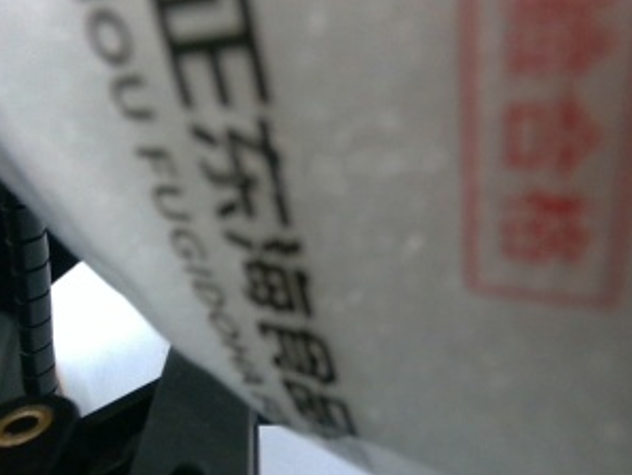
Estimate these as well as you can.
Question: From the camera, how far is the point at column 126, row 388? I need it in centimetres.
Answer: Its depth is about 26.3 cm.

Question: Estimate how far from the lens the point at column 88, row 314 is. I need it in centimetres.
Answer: Looks like 32.0 cm.

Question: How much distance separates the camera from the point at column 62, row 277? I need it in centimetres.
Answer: Approximately 36.1 cm.

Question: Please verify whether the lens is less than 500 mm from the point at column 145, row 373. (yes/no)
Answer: Yes

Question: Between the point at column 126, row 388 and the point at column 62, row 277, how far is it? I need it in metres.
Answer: I get 0.141 m.

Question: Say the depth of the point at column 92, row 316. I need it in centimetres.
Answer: Approximately 31.7 cm.

